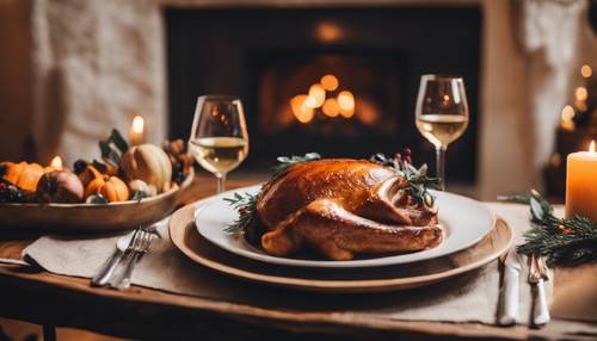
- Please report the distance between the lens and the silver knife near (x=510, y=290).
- approx. 1.052 metres
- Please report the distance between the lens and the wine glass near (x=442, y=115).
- approx. 1.397 metres
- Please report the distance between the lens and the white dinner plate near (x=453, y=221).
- approx. 1.199 metres
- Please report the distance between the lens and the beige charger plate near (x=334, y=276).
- approx. 1.050 metres
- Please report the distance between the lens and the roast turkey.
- approx. 1.082 metres
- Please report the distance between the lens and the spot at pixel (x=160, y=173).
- approx. 1.349 metres
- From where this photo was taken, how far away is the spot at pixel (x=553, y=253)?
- approx. 1.150 metres
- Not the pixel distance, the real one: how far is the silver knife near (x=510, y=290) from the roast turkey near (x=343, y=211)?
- approx. 0.176 metres
